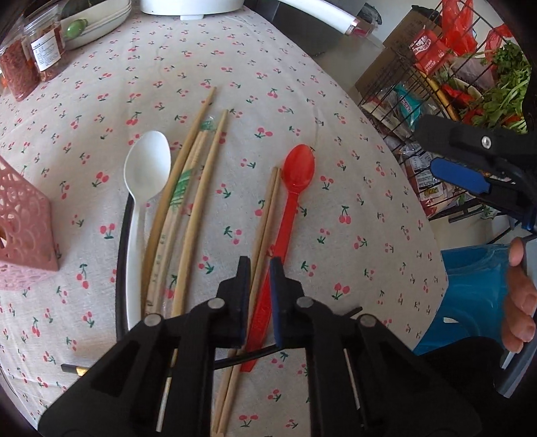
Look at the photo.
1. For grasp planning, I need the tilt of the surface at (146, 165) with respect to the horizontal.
Approximately 28°.
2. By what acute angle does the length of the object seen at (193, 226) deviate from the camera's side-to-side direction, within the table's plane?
Approximately 82°.
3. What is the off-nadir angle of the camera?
Approximately 24°.
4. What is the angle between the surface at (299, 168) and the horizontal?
Approximately 15°.
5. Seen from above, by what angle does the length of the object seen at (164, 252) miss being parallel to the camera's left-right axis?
Approximately 81°.
